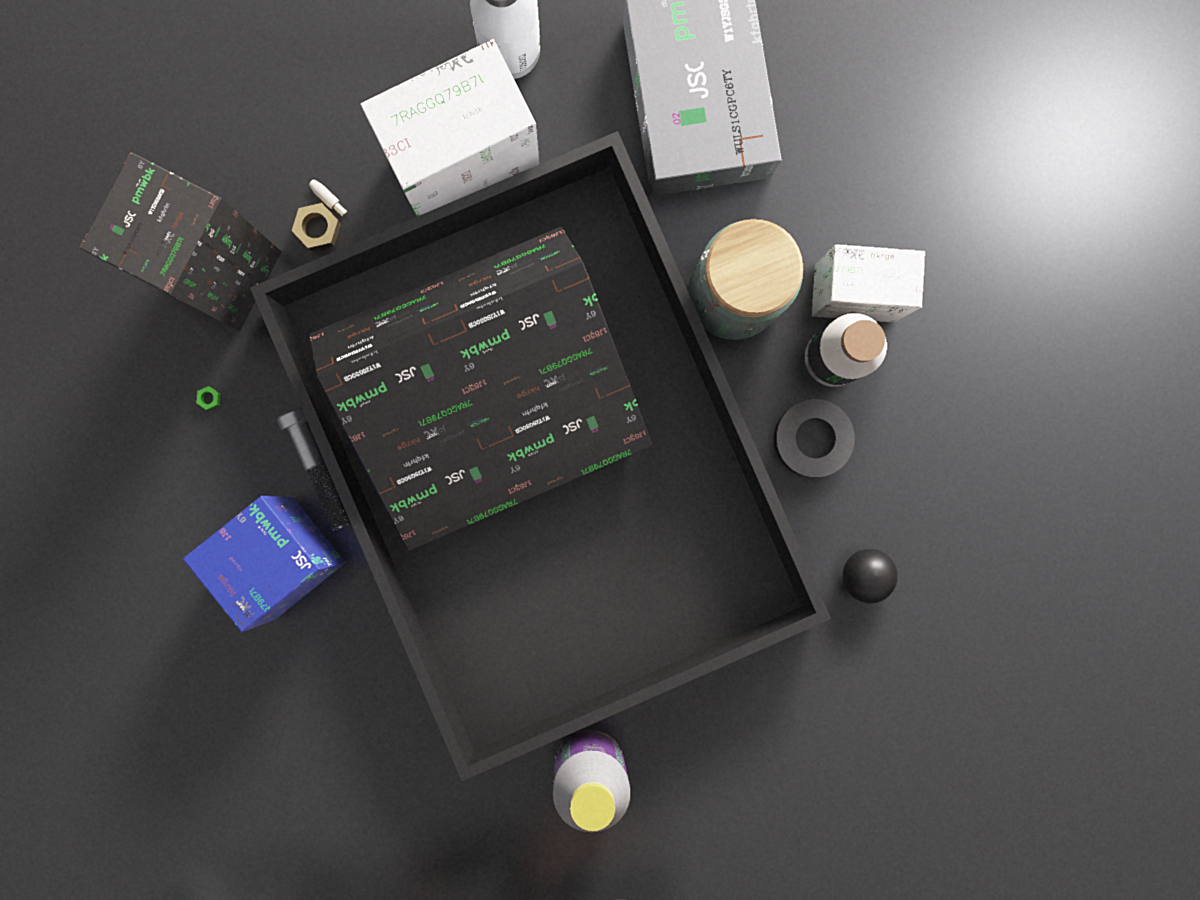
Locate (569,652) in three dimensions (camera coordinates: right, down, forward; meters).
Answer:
(-0.024, 0.160, 1.176)

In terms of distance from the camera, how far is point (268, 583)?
105.5cm

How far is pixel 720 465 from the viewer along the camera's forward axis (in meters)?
1.184

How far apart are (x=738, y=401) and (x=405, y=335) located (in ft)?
0.962

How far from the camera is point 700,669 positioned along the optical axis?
1.106 meters

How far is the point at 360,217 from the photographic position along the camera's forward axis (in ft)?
3.900

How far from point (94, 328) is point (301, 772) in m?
0.389

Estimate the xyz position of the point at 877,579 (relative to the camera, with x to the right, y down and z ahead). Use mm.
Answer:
(214, 100, 1144)

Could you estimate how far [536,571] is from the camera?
3.866ft

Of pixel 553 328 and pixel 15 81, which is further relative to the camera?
pixel 15 81

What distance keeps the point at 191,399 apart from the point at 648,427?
36.4cm

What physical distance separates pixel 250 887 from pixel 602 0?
0.760 metres

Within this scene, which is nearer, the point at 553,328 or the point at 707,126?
the point at 553,328

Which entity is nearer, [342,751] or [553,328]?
[553,328]

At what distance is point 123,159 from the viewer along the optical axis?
1.187 meters

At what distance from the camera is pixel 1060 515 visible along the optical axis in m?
1.191

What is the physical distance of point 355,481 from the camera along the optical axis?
3.810 ft
